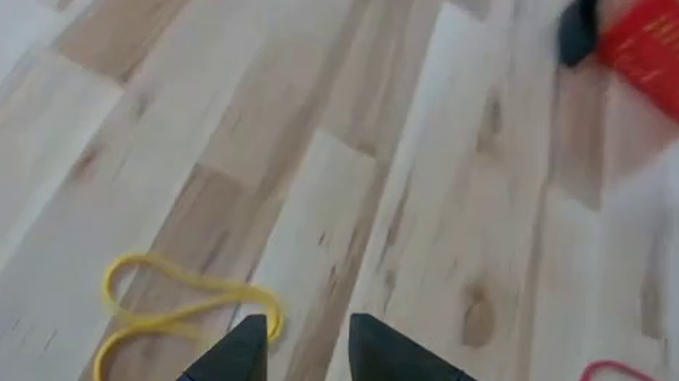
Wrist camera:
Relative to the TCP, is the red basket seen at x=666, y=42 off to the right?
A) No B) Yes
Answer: B)
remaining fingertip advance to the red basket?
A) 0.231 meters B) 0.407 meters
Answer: A)
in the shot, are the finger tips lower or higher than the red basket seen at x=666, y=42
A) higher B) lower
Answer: B)
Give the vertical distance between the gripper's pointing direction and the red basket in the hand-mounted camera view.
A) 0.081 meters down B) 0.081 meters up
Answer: B)
